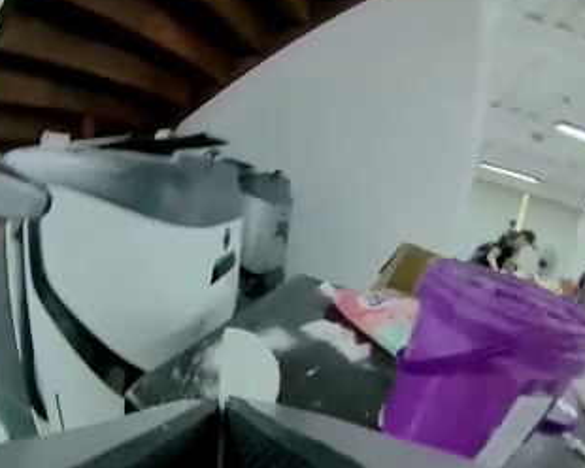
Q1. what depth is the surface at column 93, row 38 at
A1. 0.94 m

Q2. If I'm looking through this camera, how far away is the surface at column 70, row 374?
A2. 0.40 m

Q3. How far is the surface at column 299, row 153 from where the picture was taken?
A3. 1.56 m

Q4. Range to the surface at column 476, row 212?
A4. 4.07 m

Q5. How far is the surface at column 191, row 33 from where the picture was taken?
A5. 1.21 m

